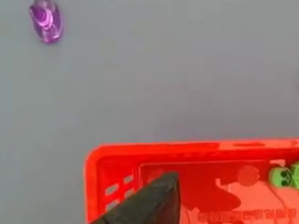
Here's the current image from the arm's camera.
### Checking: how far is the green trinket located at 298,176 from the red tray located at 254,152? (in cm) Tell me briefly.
My estimate is 4.7 cm.

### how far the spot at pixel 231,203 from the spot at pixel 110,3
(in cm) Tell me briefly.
Roughly 13.1 cm.

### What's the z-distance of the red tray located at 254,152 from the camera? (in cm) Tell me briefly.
Somewhere near 15.6 cm.

